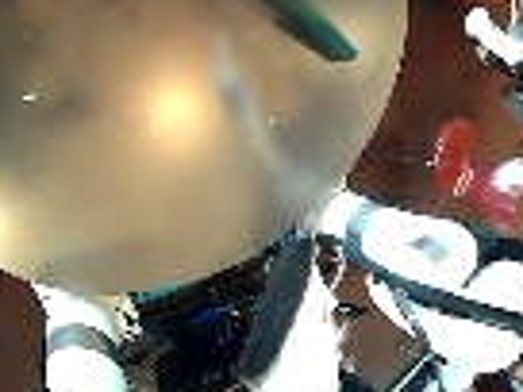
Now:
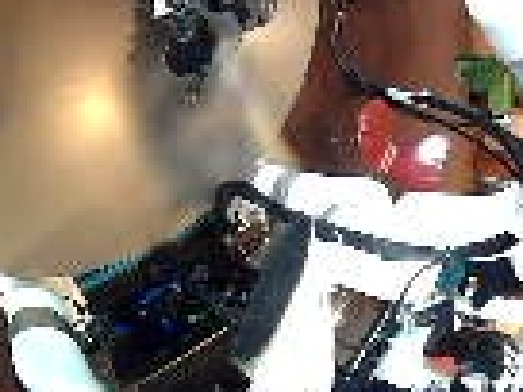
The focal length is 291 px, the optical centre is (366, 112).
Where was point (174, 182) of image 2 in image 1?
[246, 208]
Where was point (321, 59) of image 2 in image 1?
[402, 82]
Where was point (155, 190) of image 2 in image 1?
[224, 215]
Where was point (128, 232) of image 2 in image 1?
[191, 256]
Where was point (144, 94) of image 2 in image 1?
[219, 115]
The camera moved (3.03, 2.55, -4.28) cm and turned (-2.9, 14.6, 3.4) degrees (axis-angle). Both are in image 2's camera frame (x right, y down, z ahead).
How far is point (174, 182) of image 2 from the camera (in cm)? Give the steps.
Same point in image 1: (246, 208)
Lens distortion: too large to triangulate
Depth ≈ 37.1 cm
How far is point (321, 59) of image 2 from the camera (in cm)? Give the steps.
Same point in image 1: (402, 82)
Lens distortion: small
With the camera's turn undone = (402, 82) rotated by (2.9, -14.6, -3.4) degrees = (325, 67)
Shift in y = 67 - 59 = 8 px, too small to triangulate
Depth ≈ 183.0 cm
